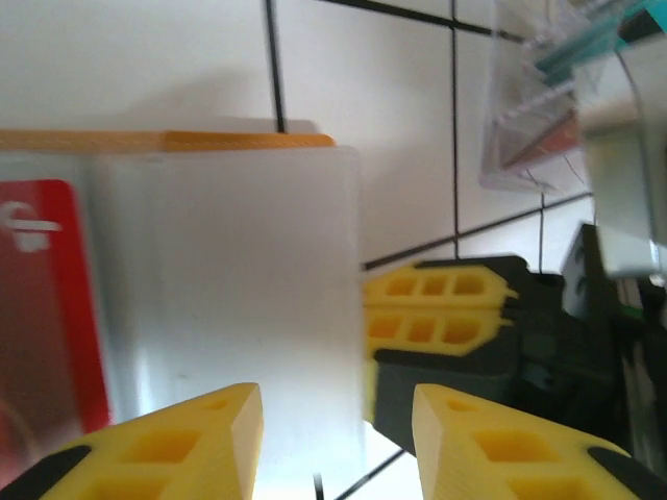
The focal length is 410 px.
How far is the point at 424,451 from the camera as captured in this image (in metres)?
0.084

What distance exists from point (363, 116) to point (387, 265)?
0.205 ft

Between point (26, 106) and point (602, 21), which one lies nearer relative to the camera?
point (26, 106)

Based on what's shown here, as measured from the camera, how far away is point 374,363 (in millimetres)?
120

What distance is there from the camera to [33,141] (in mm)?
93

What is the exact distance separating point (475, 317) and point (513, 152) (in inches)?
4.92

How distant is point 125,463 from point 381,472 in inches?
6.43

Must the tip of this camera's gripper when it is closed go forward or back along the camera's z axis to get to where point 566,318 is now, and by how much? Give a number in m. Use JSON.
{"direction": "forward", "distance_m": 0.018}

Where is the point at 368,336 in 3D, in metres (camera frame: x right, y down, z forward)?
(0.012, 0.027, 0.133)

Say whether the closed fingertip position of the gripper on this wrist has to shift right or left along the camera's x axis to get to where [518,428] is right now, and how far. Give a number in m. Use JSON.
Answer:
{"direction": "right", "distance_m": 0.031}

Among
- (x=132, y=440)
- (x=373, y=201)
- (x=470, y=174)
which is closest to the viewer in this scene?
(x=132, y=440)

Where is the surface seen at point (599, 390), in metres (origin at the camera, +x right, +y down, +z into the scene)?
(0.063, 0.032, 0.096)

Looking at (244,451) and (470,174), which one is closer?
(244,451)

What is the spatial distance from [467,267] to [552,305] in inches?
1.19

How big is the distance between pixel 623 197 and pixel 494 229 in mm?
168

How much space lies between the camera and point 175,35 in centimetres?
11.1

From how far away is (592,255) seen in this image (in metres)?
0.129

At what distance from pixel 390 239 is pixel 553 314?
7.8 cm

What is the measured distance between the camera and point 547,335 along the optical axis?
107mm

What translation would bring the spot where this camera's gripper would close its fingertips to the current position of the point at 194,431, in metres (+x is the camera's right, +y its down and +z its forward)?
(-0.025, -0.003, -0.023)

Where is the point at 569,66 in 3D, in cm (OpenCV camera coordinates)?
(11.2, -8.8, 19.2)

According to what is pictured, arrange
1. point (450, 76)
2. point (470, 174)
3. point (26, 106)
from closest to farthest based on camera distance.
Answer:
point (26, 106) → point (450, 76) → point (470, 174)

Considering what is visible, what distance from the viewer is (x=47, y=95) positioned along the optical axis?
0.095 meters

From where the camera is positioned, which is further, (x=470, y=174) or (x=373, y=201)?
(x=470, y=174)

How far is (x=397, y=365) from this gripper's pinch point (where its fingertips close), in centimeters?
2.7

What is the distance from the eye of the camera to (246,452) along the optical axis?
8.2 centimetres

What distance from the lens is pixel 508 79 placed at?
0.209 metres
